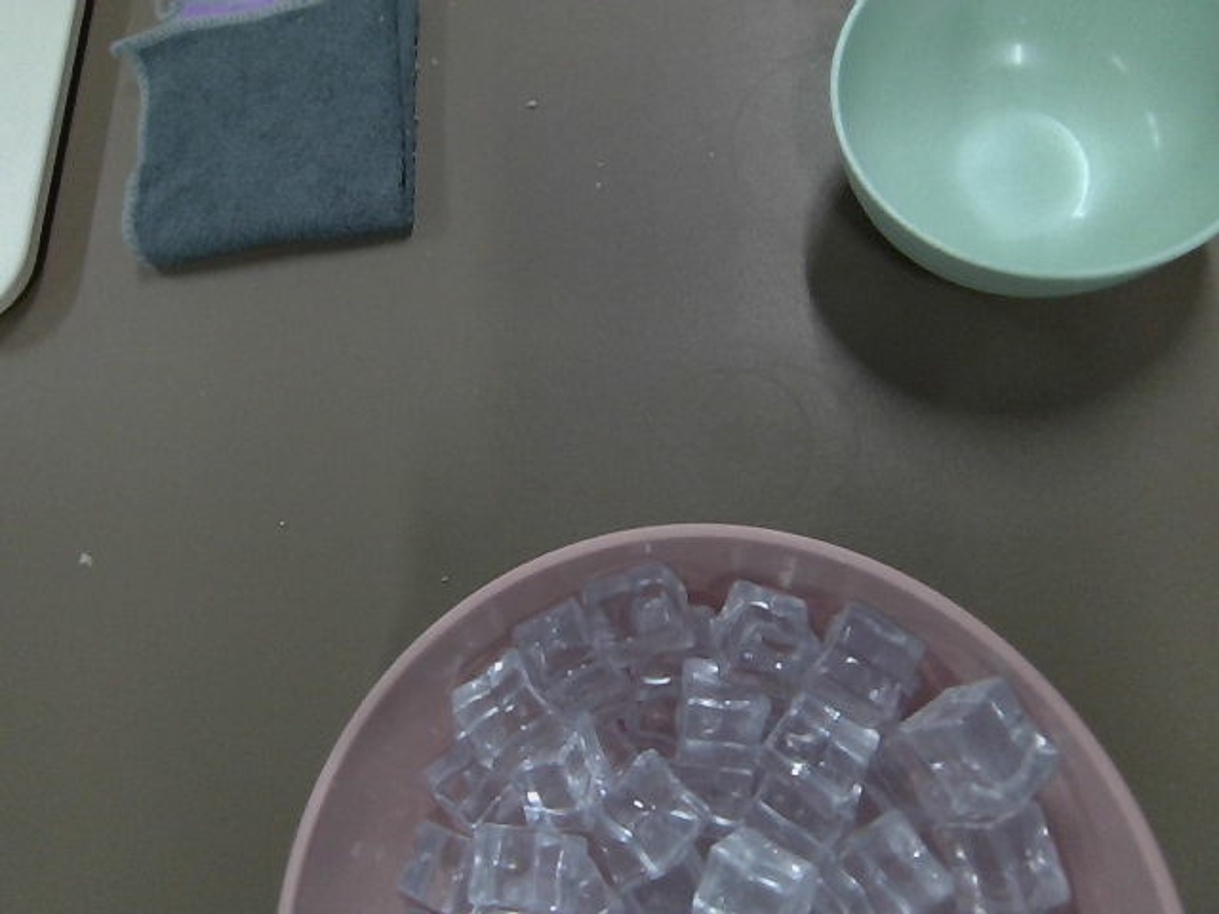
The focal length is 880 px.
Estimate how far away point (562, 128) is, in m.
0.36
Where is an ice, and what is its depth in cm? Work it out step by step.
Position in the image: (751, 876)
Edges: (703, 871), (816, 871)
Span in pixels = 816 − 703 = 113 px
Real span ≈ 2.9 cm
Depth = focal length × real span / span in pixels = 880 × 2.9 / 113 = 22.6 cm
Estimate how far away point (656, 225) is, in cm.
34.4
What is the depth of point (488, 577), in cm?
32.1
